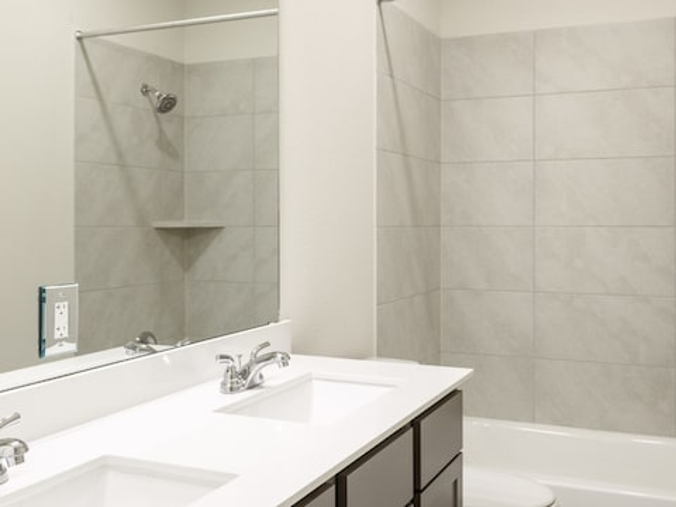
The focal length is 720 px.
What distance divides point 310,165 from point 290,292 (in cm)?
42

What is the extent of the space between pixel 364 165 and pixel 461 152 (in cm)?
91

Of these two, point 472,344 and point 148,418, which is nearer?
point 148,418

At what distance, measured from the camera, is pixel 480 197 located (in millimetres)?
3373

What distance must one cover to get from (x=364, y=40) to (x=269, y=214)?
82 centimetres

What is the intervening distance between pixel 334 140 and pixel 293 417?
101 centimetres

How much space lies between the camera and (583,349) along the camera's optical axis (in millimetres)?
3204

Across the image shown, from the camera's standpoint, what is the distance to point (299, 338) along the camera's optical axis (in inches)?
93.7

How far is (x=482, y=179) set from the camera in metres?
3.36

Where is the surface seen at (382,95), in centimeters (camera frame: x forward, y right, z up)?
(278, 17, 61)

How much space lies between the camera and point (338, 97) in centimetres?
250

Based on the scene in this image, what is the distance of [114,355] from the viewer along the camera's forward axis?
1622 mm

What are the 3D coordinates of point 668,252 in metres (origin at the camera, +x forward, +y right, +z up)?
(3.03, 1.41, 0.00)

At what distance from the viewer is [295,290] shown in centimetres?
238

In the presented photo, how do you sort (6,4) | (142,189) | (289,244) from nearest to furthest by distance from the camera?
(6,4) < (142,189) < (289,244)

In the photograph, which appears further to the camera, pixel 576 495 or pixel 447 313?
pixel 447 313

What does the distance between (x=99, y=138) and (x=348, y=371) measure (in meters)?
0.89

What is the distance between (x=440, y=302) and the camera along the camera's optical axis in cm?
347

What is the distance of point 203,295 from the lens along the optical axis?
1.96m

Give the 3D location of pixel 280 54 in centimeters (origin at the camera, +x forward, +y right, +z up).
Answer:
(231, -18, 63)

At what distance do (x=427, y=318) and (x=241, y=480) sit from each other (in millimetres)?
2237

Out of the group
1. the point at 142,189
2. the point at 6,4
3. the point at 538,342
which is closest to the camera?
the point at 6,4

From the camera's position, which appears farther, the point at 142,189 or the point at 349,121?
the point at 349,121
